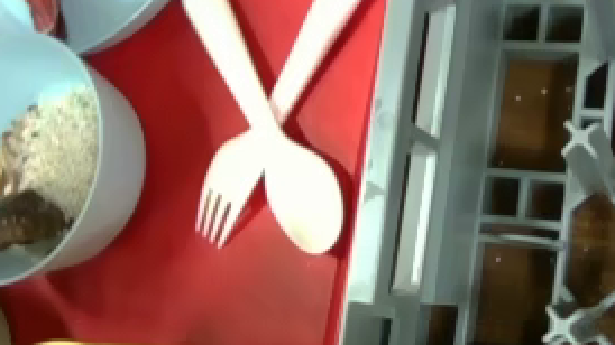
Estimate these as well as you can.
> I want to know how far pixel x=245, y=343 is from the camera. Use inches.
About 13.2 inches.
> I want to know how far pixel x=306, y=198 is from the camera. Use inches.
About 12.8 inches.
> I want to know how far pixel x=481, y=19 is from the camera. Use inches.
About 10.7 inches.
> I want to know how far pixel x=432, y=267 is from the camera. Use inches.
About 9.6 inches.
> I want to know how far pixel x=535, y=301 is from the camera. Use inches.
About 10.9 inches.
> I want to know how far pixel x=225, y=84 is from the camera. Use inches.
About 14.3 inches.
